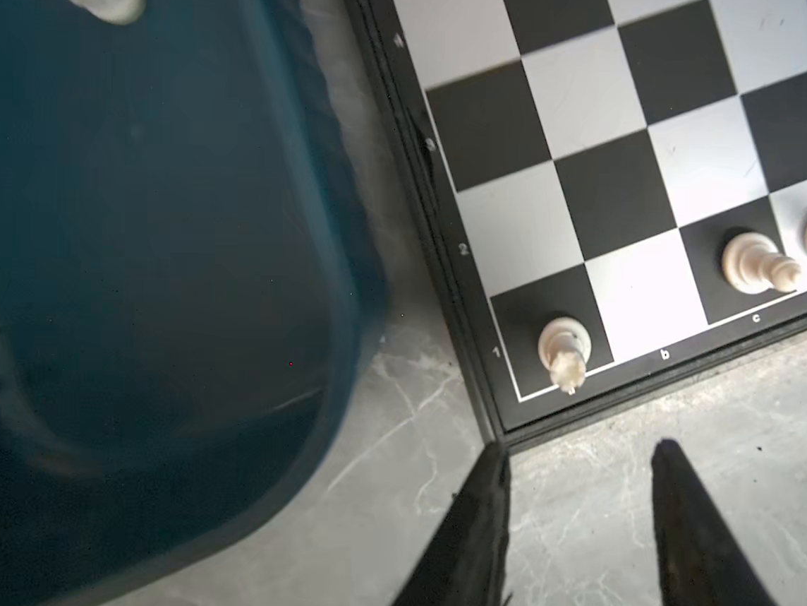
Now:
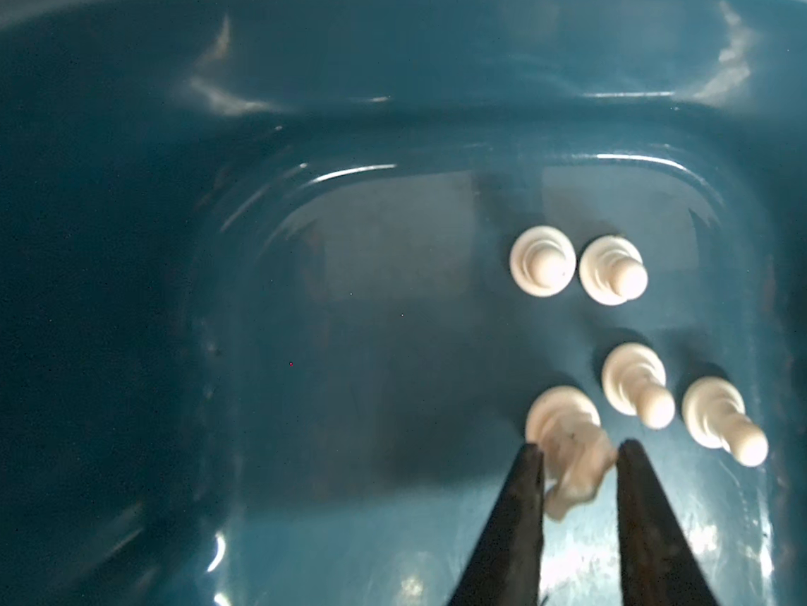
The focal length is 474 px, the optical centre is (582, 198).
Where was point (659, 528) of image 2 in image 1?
on the gripper
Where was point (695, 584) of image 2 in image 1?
on the gripper
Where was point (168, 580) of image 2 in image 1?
out of view
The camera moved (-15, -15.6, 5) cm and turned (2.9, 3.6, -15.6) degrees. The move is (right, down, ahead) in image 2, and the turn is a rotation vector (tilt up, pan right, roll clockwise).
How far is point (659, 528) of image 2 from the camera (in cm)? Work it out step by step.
In image 1: it moves with the camera, so can't triangulate
Depth ≈ 7.1 cm
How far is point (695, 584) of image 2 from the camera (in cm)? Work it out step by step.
In image 1: it moves with the camera, so can't triangulate
Depth ≈ 6.2 cm
